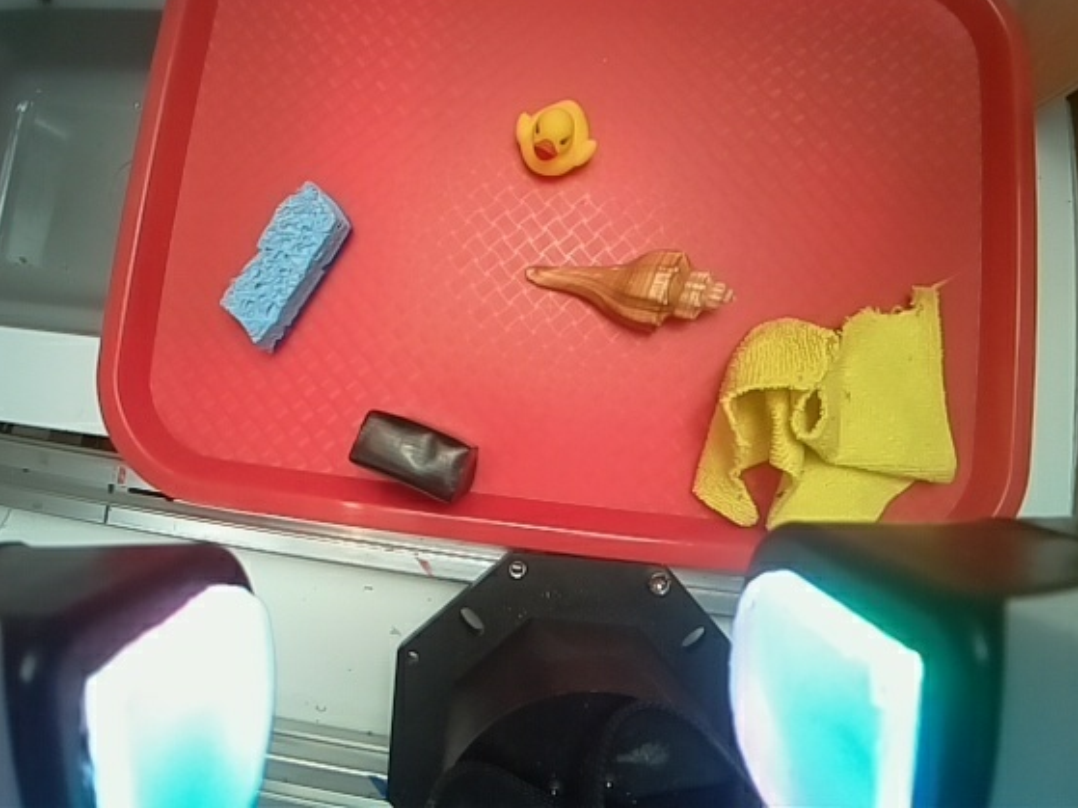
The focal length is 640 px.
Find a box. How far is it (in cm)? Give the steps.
Pixel: (413, 452)
Endpoints: (358, 430), (471, 480)
Span in pixels = √((471 − 358)² + (480 − 430)²) = 124 px
Actual span ≈ 4.7 cm
Depth = focal length × actual span / span in pixels = 640 × 4.7 / 124 = 24.3 cm
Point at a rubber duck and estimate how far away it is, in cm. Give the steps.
Pixel: (554, 137)
Endpoints: (521, 151), (588, 129)
Span in pixels = √((588 − 521)² + (151 − 129)²) = 71 px
Actual span ≈ 3.1 cm
Depth = focal length × actual span / span in pixels = 640 × 3.1 / 71 = 27.9 cm
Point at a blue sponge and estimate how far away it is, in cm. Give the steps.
Pixel: (286, 263)
Endpoints: (245, 331), (328, 197)
Span in pixels = √((328 − 245)² + (331 − 197)²) = 158 px
Actual span ≈ 6.8 cm
Depth = focal length × actual span / span in pixels = 640 × 6.8 / 158 = 27.5 cm
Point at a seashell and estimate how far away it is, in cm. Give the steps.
Pixel: (637, 288)
Endpoints: (626, 262), (634, 327)
Span in pixels = √((634 − 626)² + (327 − 262)²) = 65 px
Actual span ≈ 2.8 cm
Depth = focal length × actual span / span in pixels = 640 × 2.8 / 65 = 27.6 cm
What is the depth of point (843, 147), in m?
0.285
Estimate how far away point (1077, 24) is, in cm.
24.3
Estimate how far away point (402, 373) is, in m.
0.284
